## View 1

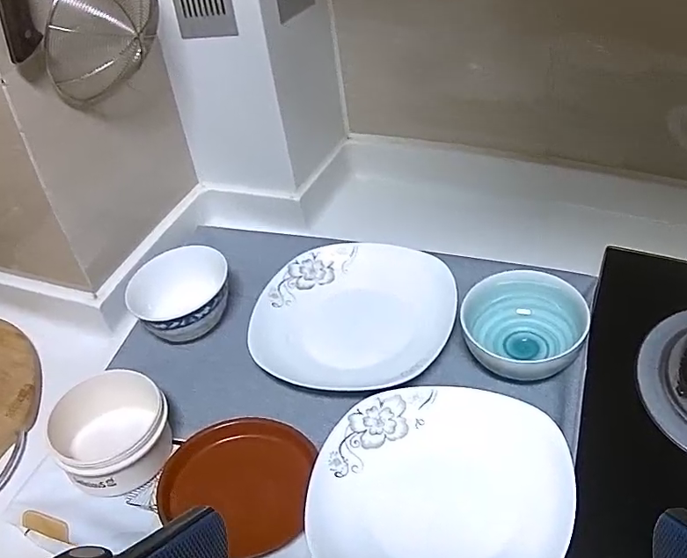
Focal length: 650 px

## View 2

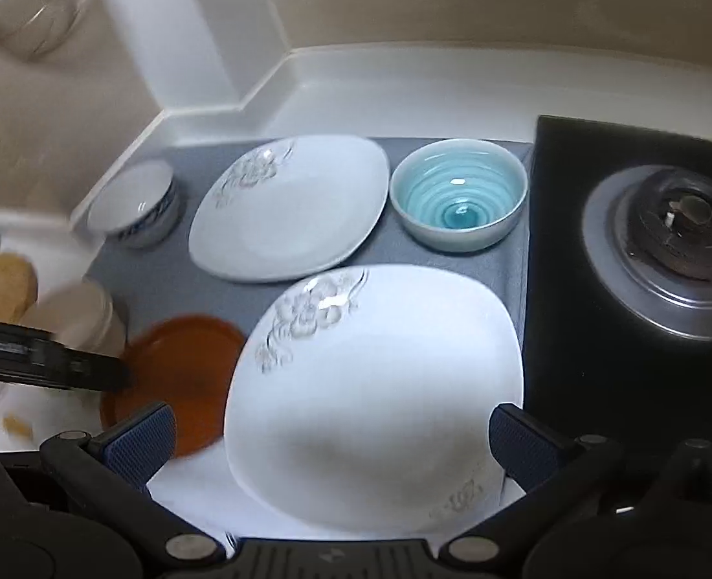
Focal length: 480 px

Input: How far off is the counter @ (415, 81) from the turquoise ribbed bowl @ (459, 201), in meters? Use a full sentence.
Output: The vector from the turquoise ribbed bowl @ (459, 201) to the counter @ (415, 81) has a length of 0.262 m.
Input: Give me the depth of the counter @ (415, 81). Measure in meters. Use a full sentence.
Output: In camera coordinates, the counter @ (415, 81) has a depth of 0.613 m.
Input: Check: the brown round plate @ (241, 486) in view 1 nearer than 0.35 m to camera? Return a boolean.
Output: false
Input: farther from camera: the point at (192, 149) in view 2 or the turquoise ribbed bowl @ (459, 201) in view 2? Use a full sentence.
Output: Of the two, the point at (192, 149) in view 2 and the turquoise ribbed bowl @ (459, 201) in view 2, the farther is the point at (192, 149) in view 2.
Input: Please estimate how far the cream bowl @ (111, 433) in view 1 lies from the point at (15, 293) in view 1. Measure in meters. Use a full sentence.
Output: The segment joining the cream bowl @ (111, 433) in view 1 and the point at (15, 293) in view 1 has a length of 0.306 m.
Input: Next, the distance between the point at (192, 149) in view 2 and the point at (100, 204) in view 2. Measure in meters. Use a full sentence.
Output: In the real scene, the point at (192, 149) in view 2 and the point at (100, 204) in view 2 are separated by 0.155 m, point to point.
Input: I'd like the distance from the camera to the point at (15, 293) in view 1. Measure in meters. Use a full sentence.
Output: The camera's distance to the point at (15, 293) in view 1 comes out to 0.768 m.
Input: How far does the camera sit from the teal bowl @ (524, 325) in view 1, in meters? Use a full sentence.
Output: The teal bowl @ (524, 325) in view 1 appears at a camera distance of 0.625 m.
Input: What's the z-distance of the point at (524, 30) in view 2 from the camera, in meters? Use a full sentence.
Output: Along the camera's viewing axis, the point at (524, 30) in view 2 is 0.512 m out.
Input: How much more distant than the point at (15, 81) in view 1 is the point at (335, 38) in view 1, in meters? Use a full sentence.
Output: Behind the point at (15, 81) in view 1, at a greater camera distance, sits the point at (335, 38) in view 1, by 0.254 m.
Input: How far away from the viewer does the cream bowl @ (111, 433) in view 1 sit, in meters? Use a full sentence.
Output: The cream bowl @ (111, 433) in view 1 is at a depth of 0.576 m.
